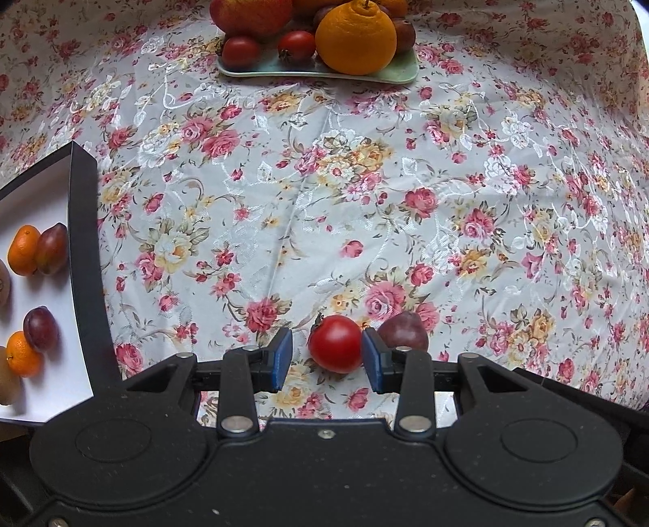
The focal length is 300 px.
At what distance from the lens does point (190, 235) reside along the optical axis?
0.645 ft

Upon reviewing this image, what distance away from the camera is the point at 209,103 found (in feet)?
0.708

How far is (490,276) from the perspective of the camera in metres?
0.208

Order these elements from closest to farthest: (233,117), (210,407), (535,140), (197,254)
(210,407), (197,254), (233,117), (535,140)

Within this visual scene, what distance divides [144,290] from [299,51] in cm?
22.6

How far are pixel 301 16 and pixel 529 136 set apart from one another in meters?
0.259

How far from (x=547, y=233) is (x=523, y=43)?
0.259 meters

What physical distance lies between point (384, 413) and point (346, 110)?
23.0 centimetres

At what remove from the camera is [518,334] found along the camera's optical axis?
0.202 metres

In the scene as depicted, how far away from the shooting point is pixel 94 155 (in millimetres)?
202

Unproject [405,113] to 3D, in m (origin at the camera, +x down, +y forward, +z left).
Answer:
(-0.126, 0.224, -0.065)

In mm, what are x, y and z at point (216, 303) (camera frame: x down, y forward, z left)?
(26, 190, 73)

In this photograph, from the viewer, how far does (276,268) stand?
19.7 centimetres

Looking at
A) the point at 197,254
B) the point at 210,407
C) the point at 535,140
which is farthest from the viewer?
the point at 535,140

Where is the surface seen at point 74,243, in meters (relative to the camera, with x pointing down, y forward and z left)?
(-0.014, 0.153, 0.173)

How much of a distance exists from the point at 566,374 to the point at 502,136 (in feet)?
0.756

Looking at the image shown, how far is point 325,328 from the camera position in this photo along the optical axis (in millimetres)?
168

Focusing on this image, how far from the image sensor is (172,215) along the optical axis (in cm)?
19.8

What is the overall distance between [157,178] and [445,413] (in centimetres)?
27.1

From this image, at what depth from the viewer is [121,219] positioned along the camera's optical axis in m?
0.194

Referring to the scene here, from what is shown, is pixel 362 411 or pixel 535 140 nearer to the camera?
pixel 362 411

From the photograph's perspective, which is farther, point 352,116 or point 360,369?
point 352,116

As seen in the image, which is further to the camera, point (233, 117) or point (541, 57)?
point (541, 57)
